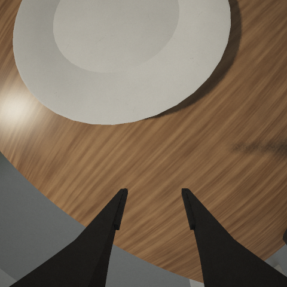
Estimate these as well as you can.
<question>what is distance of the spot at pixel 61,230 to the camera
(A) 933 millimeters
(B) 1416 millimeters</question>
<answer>B</answer>
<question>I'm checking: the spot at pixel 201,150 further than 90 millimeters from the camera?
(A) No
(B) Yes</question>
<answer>B</answer>
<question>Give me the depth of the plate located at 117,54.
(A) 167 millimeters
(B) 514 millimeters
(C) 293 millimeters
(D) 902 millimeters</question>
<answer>A</answer>
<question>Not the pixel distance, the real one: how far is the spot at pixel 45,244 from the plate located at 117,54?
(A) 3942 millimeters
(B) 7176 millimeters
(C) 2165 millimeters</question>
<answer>C</answer>
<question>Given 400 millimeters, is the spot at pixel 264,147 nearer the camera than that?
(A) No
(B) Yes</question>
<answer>B</answer>
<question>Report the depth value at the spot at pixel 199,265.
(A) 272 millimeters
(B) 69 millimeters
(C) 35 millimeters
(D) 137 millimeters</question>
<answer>A</answer>
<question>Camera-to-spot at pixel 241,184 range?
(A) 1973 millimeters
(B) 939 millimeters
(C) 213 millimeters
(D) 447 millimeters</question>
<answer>C</answer>
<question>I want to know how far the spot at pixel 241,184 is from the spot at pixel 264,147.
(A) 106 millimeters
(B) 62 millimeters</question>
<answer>B</answer>
